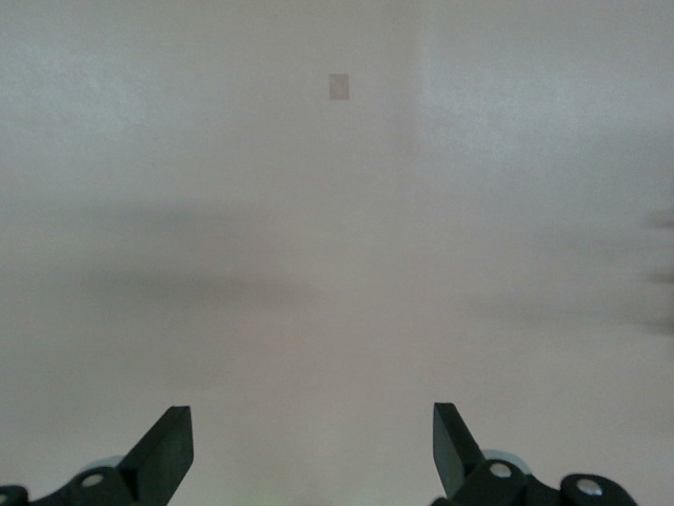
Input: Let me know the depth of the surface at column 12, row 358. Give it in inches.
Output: 22.5
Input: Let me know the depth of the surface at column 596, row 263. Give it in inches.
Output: 21.4
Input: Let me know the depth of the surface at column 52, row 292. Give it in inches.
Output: 21.6
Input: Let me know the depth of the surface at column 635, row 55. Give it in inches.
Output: 19.1
